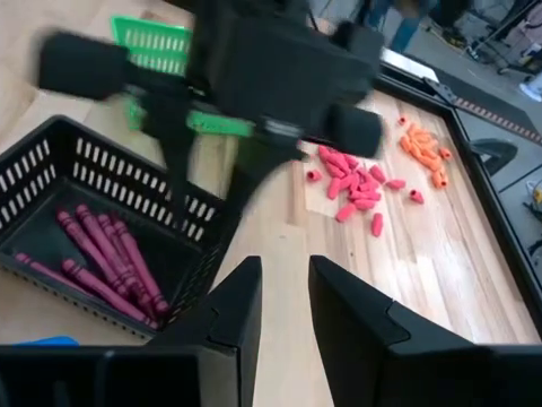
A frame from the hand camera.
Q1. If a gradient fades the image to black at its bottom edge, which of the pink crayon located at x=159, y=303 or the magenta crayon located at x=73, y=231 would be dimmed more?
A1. the pink crayon

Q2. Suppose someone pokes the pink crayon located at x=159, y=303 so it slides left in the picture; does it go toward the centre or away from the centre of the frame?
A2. away from the centre

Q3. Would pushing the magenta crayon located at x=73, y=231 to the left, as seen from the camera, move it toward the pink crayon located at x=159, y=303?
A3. no

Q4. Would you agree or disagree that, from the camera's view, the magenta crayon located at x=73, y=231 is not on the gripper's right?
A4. agree

